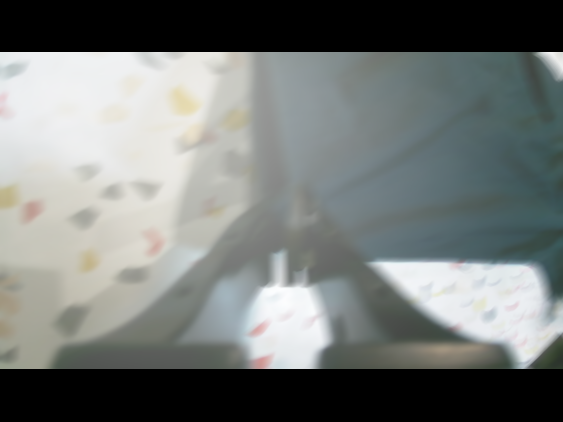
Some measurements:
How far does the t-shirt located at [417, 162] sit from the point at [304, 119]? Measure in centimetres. 10.2 centimeters
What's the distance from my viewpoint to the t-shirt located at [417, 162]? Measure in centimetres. 18.1 centimeters
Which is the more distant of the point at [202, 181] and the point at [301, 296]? The point at [301, 296]
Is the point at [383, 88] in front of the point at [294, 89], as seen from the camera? Nope
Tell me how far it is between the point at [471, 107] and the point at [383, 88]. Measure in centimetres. 9.9 centimeters
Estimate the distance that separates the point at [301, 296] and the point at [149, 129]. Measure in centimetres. 11.6 centimeters
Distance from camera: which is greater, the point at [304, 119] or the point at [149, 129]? The point at [304, 119]
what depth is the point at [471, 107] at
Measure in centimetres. 20.1 centimeters
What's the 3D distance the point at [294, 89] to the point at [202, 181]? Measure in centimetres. 7.2 centimeters
